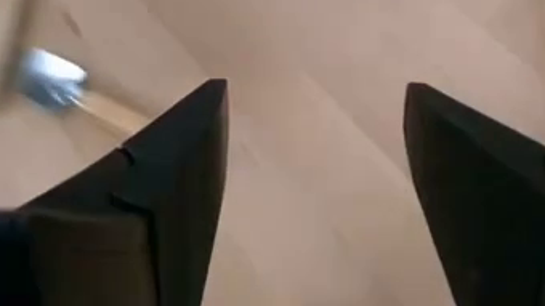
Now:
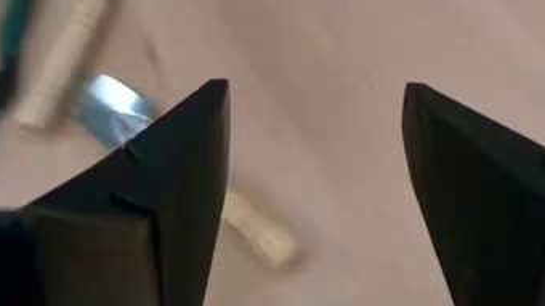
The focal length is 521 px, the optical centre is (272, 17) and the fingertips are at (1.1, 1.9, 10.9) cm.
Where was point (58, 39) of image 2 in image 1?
out of view
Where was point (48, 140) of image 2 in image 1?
out of view
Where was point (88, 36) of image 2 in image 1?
[15, 19]
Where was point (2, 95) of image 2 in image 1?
out of view
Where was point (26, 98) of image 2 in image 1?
out of view
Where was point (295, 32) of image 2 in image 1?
out of view
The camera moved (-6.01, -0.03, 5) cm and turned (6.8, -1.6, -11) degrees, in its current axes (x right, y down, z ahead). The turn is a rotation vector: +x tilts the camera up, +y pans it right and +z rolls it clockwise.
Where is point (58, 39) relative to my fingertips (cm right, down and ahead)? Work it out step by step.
In image 1: out of view, so can't triangulate
Depth ≈ 31.8 cm
Right of the camera = (x − centre x) × depth ÷ focal length = (58 − 272) × 31.8 ÷ 521 = -13.1 cm
Down from the camera = (y − centre y) × depth ÷ focal length = (39 − 17) × 31.8 ÷ 521 = 1.3 cm
Offset = (right, down, depth) − fingertips = (-13.1, 1.3, 31.8) − (1.1, 1.9, 10.9) = (-14.2, -0.6, 20.9) cm
Between the fingers? no
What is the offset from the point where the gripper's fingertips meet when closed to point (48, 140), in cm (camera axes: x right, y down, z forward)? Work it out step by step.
In image 1: out of view, so can't triangulate
Depth ≈ 29.9 cm
Right of the camera = (x − centre x) × depth ÷ focal length = (48 − 272) × 29.9 ÷ 521 = -12.9 cm
Down from the camera = (y − centre y) × depth ÷ focal length = (140 − 17) × 29.9 ÷ 521 = 7.1 cm
Offset = (right, down, depth) − fingertips = (-12.9, 7.1, 29.9) − (1.1, 1.9, 10.9) = (-14.0, 5.2, 19.0) cm
Between the fingers? no
